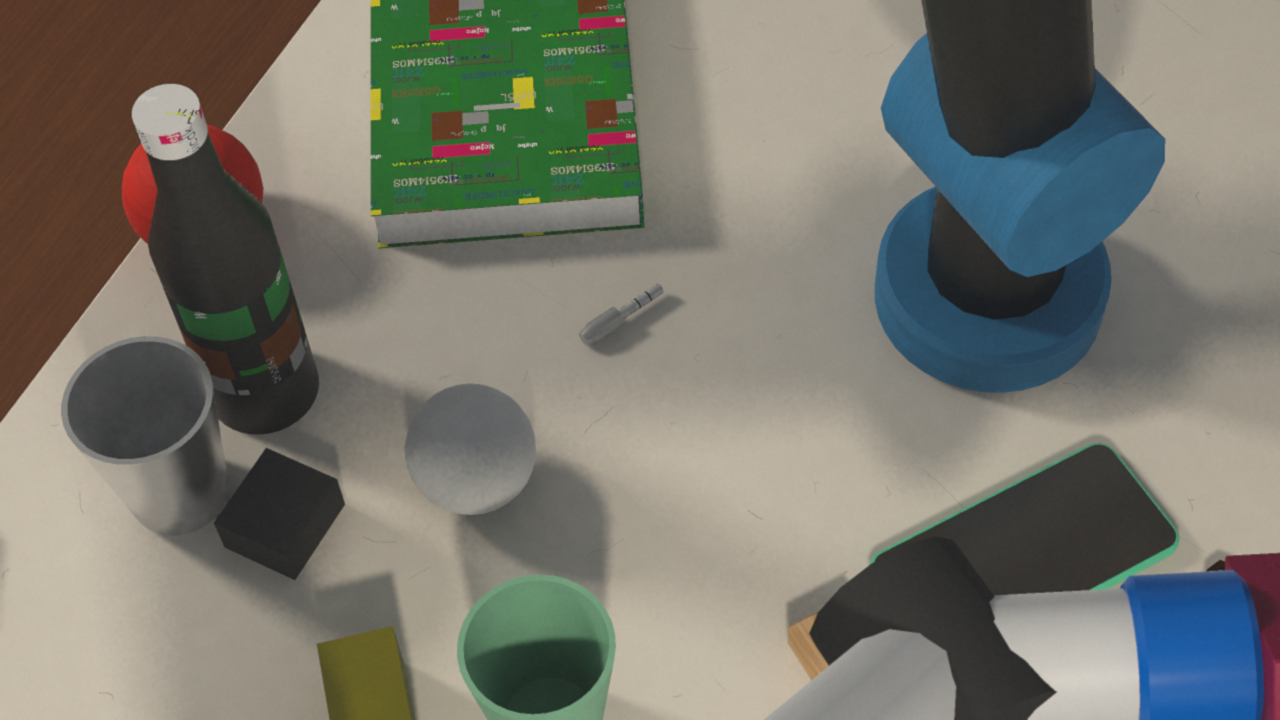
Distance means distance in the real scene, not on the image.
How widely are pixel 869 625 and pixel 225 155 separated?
520mm

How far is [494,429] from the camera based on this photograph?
38.85 inches

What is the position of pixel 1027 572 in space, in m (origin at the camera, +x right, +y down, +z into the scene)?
(0.193, 0.106, 0.995)

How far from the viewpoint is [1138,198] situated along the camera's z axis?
3.208 feet

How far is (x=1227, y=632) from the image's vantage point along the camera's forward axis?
701mm

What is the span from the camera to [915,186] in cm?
114.0

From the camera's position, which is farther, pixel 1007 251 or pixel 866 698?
pixel 1007 251

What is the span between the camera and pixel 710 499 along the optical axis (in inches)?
40.66

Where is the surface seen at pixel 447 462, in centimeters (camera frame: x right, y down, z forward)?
(-9.5, 5.1, 98.3)

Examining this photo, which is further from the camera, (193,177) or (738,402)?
(738,402)

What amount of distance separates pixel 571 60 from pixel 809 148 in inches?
5.80

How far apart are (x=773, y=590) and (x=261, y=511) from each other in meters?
0.261

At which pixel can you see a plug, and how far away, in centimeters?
(616, 317), 108.3 centimeters

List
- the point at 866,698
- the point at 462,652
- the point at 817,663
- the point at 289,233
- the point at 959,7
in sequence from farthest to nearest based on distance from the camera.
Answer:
1. the point at 289,233
2. the point at 817,663
3. the point at 462,652
4. the point at 959,7
5. the point at 866,698

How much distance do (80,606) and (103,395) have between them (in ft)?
0.357

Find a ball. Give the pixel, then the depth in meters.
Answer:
(470, 449), 0.982 meters

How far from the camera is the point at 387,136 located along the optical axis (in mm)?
1132

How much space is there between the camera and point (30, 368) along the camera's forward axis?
214.1 centimetres

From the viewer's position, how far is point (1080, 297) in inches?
41.43
